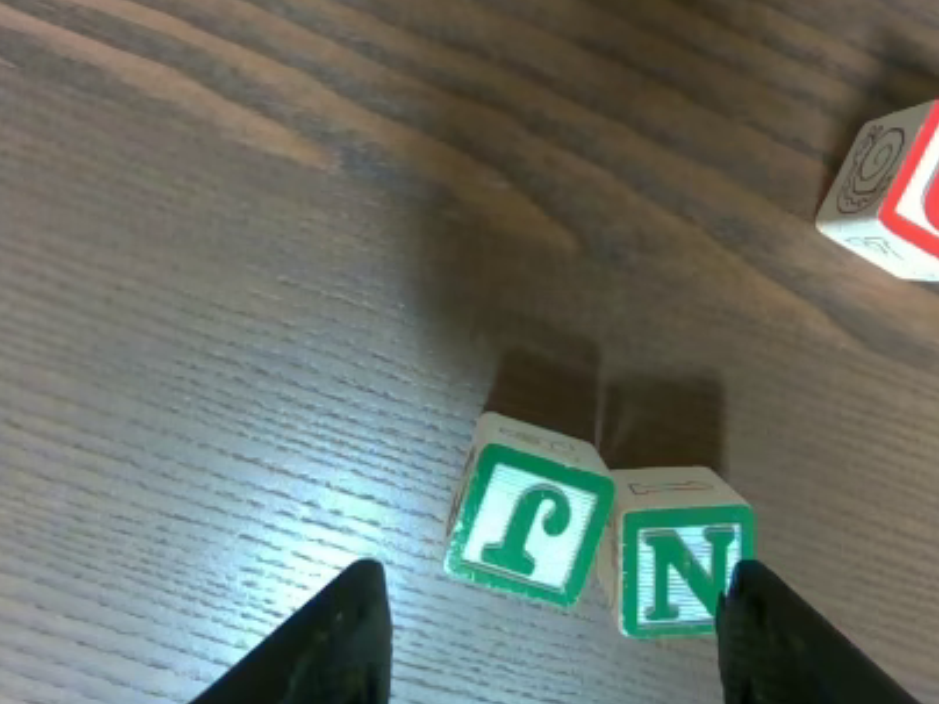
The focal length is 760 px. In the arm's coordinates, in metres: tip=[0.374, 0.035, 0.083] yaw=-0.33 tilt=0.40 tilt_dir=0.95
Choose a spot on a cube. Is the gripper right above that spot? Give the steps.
Cube: at (531, 509)
Going straight down, the gripper lands at: (507, 479)
Gap right in the image ≈ 0.005 m
Gap up in the image ≈ -0.006 m
Image right, in the arm's axes = (cos(yaw), sin(yaw)) = (cos(-0.33), sin(-0.33)) = (0.946, -0.324)
Image up, in the arm's axes = (-sin(yaw), cos(yaw)) = (0.324, 0.946)
Move = gap right × image right + gap up × image up = 0.005 × (0.946, -0.324) + (-0.006) × (0.324, 0.946) = (0.003, -0.007) m
Goal = tip + move = (0.374, 0.035) + (0.003, -0.007) = (0.377, 0.028) m
Distance to move = √(0.003² + (-0.007)²) = 0.008 m
Lined up (within 0.02 m)? 0.008 < 0.02, so yes
